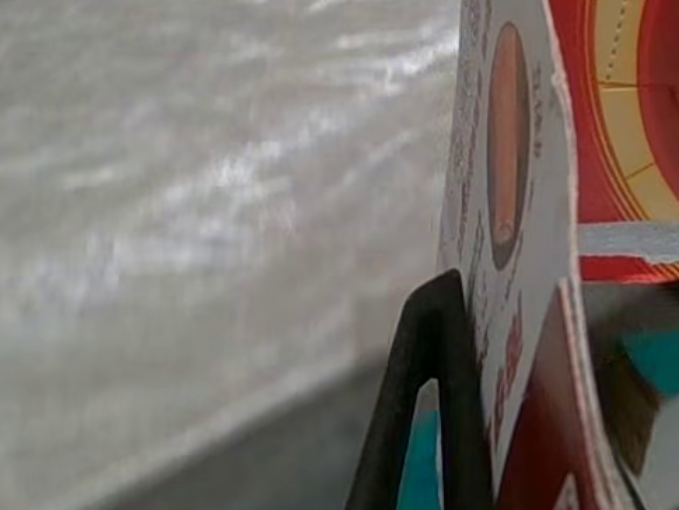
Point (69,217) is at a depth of twenty-seven centimetres.
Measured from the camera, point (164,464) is twenty centimetres away.
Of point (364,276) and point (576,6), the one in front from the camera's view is point (576,6).
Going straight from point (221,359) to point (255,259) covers three centimetres.
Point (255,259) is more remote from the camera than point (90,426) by three centimetres.
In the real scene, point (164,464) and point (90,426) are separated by two centimetres, point to point.
